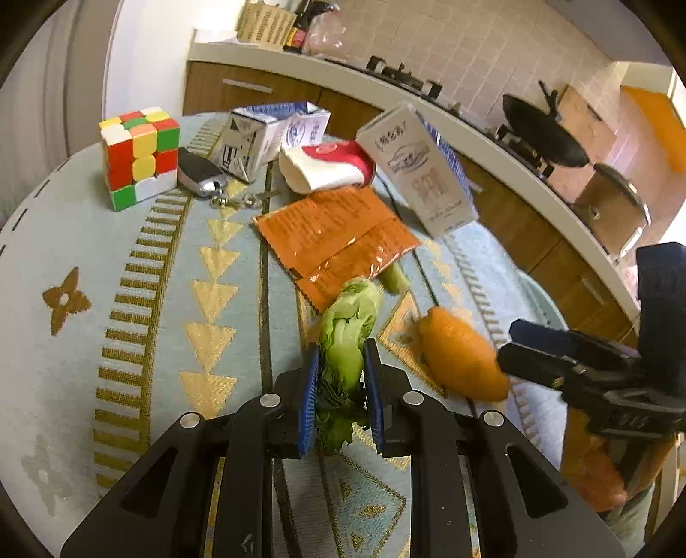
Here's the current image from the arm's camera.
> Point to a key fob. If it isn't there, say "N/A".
200,172
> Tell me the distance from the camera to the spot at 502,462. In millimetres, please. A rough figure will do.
46 millimeters
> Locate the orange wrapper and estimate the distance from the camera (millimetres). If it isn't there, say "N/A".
335,236, 180 millimeters
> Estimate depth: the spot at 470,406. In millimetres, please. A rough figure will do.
153 millimeters
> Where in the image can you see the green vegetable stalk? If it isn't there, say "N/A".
347,331
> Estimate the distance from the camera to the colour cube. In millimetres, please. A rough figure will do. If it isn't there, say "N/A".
120 millimeters
